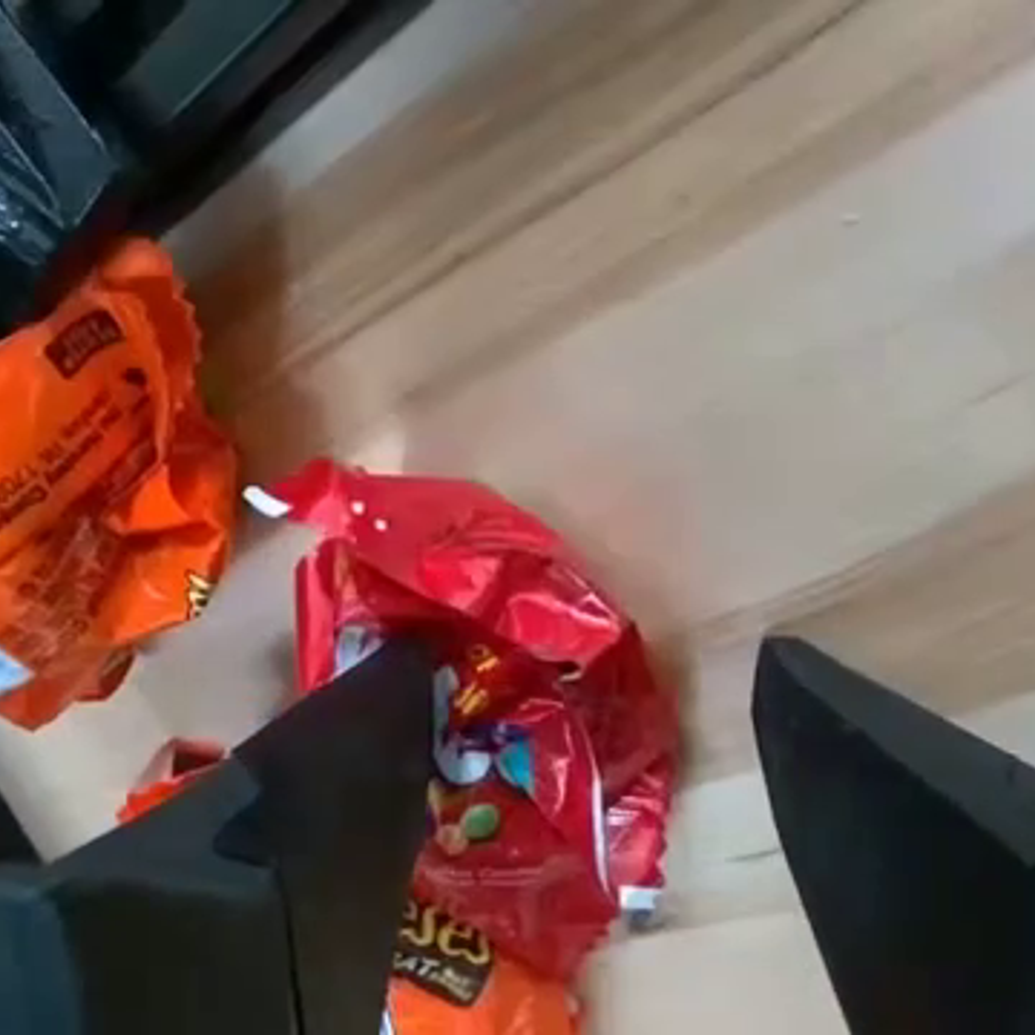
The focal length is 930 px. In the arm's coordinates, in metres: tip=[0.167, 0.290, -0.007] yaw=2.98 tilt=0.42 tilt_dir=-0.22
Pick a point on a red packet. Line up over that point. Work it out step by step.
Red packet: pixel (464, 691)
Going straight down, the gripper lands at: (609, 687)
Error right in the image: about -0.012 m
Error up in the image: about 0.004 m
Image right, in the arm's axes = (cos(yaw), sin(yaw)) = (cos(2.98), sin(2.98)) = (-0.987, 0.161)
Image up, in the arm's axes = (-sin(yaw), cos(yaw)) = (-0.161, -0.987)
Move = error right * image right + error up * image up = -0.012 * (-0.987, 0.161) + 0.004 * (-0.161, -0.987) = (0.011, -0.006) m
New position = tip + move = (0.167, 0.290) + (0.011, -0.006) = (0.178, 0.284) m
Length of the move = sqrt(0.011^2 + (-0.006)^2) = 0.013 m
Lined up already (within 0.02 m)? 0.013 < 0.02, so yes
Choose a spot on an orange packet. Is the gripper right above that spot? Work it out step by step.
Orange packet: pixel (33, 490)
Going straight down, the gripper lands at: (609, 687)
Error right in the image: about -0.055 m
Error up in the image: about 0.026 m
Image right, in the arm's axes = (cos(yaw), sin(yaw)) = (cos(2.98), sin(2.98)) = (-0.987, 0.161)
Image up, in the arm's axes = (-sin(yaw), cos(yaw)) = (-0.161, -0.987)
Move = error right * image right + error up * image up = -0.055 * (-0.987, 0.161) + 0.026 * (-0.161, -0.987) = (0.050, -0.035) m
New position = tip + move = (0.167, 0.290) + (0.050, -0.035) = (0.217, 0.255) m
Length of the move = sqrt(0.050^2 + (-0.035)^2) = 0.061 m
Lined up (within 0.02 m)? 0.061 >= 0.02, so no
